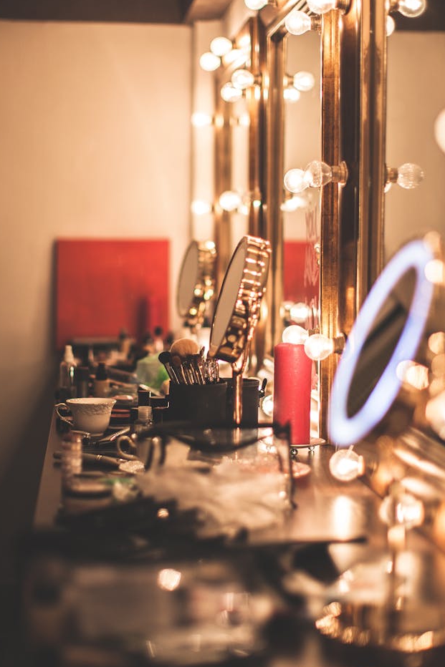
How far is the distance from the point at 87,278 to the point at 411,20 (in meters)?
2.65

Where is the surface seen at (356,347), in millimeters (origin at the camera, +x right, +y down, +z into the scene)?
(238, 25, 1479)

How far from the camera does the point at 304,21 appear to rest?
205cm

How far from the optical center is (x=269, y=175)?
2938 millimetres

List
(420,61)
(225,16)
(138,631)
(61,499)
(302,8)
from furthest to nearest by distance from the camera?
(225,16) → (302,8) → (420,61) → (61,499) → (138,631)

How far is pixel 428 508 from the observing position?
136 centimetres

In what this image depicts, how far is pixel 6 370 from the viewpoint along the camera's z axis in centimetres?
424

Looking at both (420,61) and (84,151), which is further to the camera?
(84,151)

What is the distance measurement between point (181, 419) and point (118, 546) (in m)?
0.72

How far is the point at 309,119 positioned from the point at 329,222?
57cm

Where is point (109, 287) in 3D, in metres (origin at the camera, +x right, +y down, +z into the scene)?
(-0.58, -0.24, 4.26)

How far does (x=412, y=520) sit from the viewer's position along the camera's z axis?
51.0 inches

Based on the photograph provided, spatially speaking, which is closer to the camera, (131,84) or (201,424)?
(201,424)

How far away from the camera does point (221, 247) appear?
3.86 metres

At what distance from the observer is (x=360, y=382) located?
1425 millimetres

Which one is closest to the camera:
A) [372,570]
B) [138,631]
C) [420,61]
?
[138,631]

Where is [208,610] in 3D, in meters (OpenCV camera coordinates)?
(-0.02, 0.32, 0.96)

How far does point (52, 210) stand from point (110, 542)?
3.26 metres

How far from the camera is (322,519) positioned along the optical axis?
4.43 feet

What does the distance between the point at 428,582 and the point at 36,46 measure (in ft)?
12.2

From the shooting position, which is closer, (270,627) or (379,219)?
(270,627)

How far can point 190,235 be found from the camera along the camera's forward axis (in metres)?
4.29

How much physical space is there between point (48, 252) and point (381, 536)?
3.25 meters
